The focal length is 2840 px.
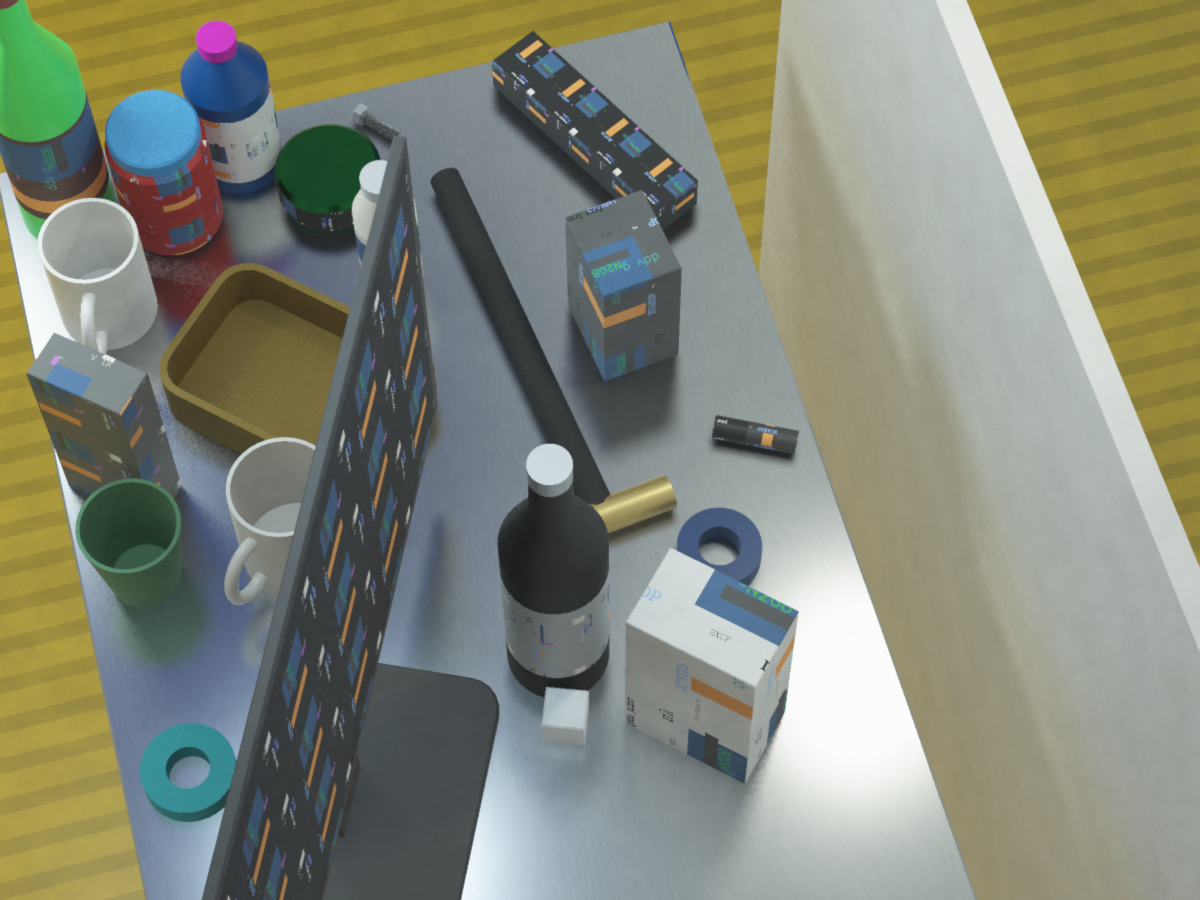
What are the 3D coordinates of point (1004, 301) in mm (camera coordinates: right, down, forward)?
(277, -102, 1944)

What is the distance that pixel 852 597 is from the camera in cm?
211.5

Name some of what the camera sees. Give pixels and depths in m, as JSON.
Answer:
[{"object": "bottle", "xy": [233, 107], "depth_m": 2.182}]

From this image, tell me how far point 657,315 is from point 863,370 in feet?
1.127

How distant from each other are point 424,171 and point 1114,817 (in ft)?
2.497

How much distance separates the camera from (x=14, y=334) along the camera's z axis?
10.421ft

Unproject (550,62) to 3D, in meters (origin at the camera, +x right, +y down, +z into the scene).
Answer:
(-0.040, -0.314, 2.298)

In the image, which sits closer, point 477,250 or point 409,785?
point 409,785

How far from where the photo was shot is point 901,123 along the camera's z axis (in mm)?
2103

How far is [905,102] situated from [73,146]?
62.9 centimetres

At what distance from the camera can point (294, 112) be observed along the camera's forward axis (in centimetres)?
232.0

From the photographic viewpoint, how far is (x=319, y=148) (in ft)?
7.420

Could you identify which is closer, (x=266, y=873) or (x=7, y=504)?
(x=266, y=873)

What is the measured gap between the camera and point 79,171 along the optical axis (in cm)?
218.3

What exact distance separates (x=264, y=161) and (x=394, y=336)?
0.465 meters

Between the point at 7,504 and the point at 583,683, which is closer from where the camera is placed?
the point at 583,683

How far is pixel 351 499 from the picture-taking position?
1775mm

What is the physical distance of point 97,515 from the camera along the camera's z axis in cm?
207.8
